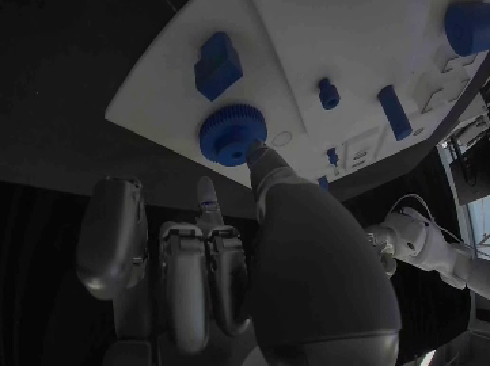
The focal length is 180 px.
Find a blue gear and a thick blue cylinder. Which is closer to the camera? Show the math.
Blue gear: at (227, 134), depth ≈ 14.0 cm
Thick blue cylinder: at (397, 117), depth ≈ 11.6 cm
Depths: 11.6 < 14.0
Answer: thick blue cylinder
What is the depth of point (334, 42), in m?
0.083
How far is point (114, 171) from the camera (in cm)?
16.5
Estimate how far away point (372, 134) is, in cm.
21.3
